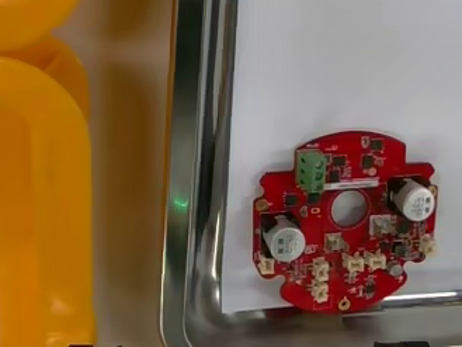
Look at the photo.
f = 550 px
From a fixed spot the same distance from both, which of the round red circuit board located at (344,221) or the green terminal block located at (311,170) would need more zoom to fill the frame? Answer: The green terminal block.
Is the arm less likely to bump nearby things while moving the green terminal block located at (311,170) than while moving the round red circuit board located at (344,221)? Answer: Yes.
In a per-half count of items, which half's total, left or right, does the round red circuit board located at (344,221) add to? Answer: Right.
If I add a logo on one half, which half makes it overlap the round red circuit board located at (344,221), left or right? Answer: Right.
